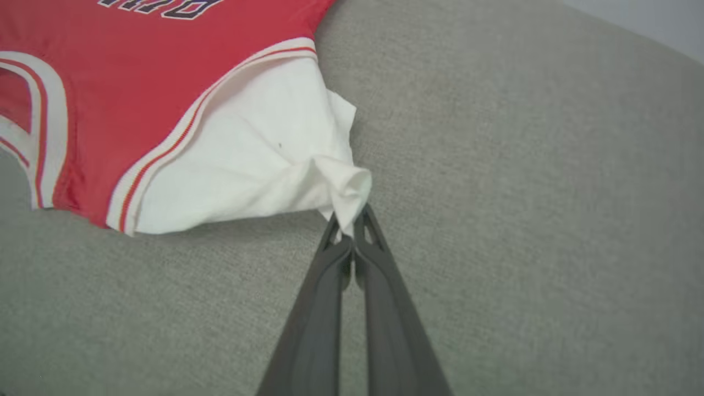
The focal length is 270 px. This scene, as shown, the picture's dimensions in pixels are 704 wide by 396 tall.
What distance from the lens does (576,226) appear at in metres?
0.18

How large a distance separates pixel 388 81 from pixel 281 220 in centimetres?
13.4

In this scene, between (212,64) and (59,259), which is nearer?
(59,259)

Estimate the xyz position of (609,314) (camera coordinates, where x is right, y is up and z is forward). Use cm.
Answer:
(16.3, -7.6, 16.1)

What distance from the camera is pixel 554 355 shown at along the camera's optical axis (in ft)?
0.48

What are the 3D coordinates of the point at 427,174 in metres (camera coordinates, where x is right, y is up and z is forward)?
(0.052, 0.014, 0.183)

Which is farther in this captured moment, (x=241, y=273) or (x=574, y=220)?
(x=574, y=220)

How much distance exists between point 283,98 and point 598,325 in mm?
246

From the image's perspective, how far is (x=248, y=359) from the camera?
140 mm

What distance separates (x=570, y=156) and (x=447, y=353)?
17.5 centimetres

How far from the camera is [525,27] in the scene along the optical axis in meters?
0.27

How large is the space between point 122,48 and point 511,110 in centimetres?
30.7

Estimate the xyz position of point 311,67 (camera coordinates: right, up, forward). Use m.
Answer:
(-0.027, 0.089, 0.188)

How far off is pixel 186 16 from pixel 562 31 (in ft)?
1.21

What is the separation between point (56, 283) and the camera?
0.14m

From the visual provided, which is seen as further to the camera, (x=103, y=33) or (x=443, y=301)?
(x=103, y=33)

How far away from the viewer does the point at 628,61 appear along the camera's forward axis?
0.27m

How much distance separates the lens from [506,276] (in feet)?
0.54

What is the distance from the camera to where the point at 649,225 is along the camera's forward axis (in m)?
0.19

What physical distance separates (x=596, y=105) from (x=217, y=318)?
33.8 cm

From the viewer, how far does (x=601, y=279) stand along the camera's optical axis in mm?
169
